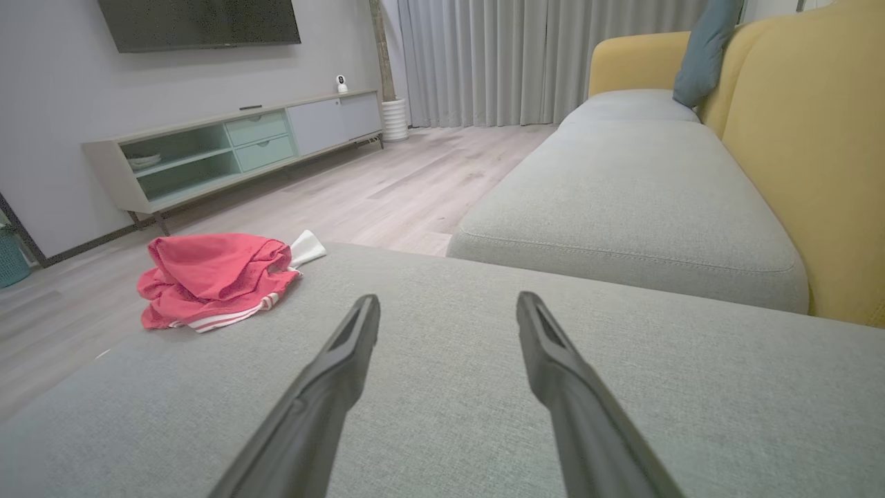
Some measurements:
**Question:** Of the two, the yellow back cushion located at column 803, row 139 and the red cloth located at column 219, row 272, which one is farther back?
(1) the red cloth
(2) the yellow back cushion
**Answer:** 2

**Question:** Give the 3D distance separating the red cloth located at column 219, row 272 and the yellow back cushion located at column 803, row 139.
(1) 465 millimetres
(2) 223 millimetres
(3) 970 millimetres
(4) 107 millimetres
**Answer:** 3

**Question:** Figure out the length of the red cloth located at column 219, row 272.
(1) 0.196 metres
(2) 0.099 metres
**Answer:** 1

